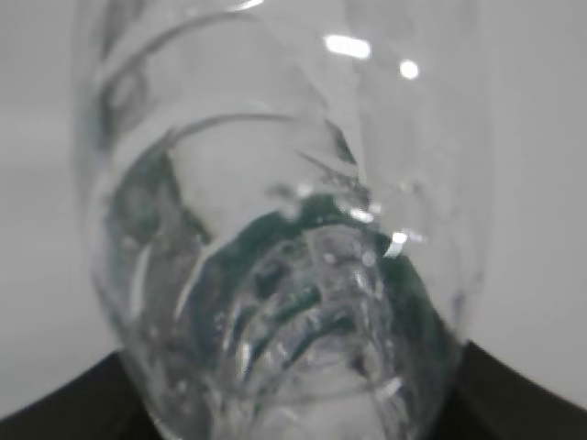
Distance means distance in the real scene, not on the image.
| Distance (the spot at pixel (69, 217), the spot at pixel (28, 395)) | 4 inches |
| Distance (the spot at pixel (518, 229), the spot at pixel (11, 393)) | 14 inches |
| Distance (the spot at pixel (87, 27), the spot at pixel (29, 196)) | 4 inches |
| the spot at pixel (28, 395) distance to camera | 10 inches |
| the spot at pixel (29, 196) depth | 10 inches |
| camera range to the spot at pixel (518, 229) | 14 inches |
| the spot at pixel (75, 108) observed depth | 11 inches |
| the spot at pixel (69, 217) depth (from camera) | 11 inches |
